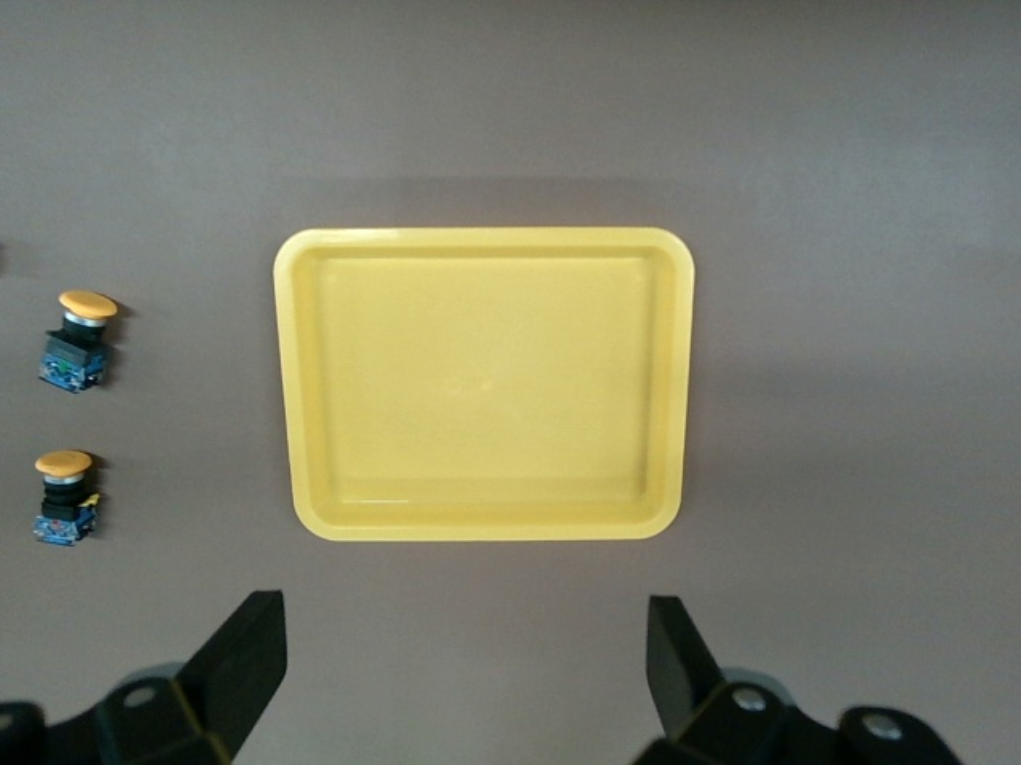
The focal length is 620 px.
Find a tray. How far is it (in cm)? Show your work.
Pixel: (487, 378)
Edges: (283, 384), (686, 384)
Span in the image = 686 − 283 = 403 px
True span ≈ 33.1 cm
Distance from the camera = focal length × true span / span in the image = 620 × 33.1 / 403 = 50.9 cm
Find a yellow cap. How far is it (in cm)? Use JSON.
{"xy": [93, 306], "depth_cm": 49.3}
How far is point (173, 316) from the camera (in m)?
0.522
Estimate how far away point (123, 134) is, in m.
0.490
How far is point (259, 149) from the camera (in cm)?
49.2
